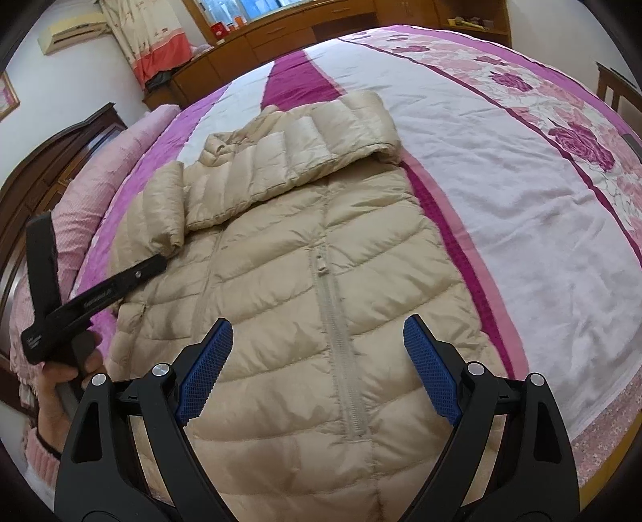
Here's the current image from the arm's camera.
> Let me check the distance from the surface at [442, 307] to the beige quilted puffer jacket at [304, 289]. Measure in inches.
4
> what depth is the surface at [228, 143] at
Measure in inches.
16
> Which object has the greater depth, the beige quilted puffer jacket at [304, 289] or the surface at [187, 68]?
surface at [187, 68]
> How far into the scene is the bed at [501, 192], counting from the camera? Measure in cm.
18
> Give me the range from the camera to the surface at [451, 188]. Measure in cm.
20
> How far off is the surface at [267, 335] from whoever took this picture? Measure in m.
0.17
